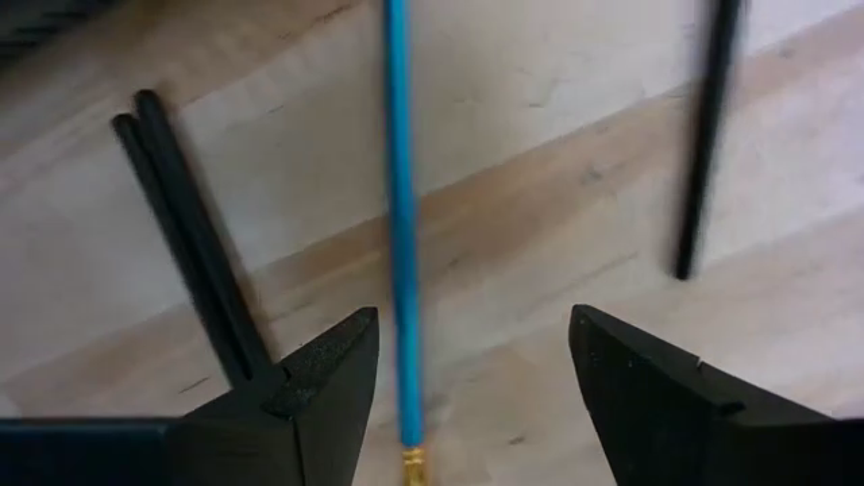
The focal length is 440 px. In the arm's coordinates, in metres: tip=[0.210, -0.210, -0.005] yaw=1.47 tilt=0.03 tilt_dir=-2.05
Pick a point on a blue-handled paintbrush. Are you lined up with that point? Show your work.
Blue-handled paintbrush: at (400, 230)
Where the gripper would land: (474, 306)
Offset right in the picture ≈ -0.019 m
Offset up in the picture ≈ 0.022 m
Picture right, in the arm's axes = (cos(yaw), sin(yaw)) = (cos(1.47), sin(1.47)) = (0.101, 0.995)
Picture up, in the arm's axes = (-sin(yaw), cos(yaw)) = (-0.995, 0.101)
Move = offset right × picture right + offset up × picture up = -0.019 × (0.101, 0.995) + 0.022 × (-0.995, 0.101) = (-0.024, -0.017) m
Target = tip + move = (0.210, -0.210) + (-0.024, -0.017) = (0.186, -0.227) m
Distance to move = √((-0.024)² + (-0.017)²) = 0.029 m
Lined up (within 0.02 m)? 0.029 ≥ 0.02, so no
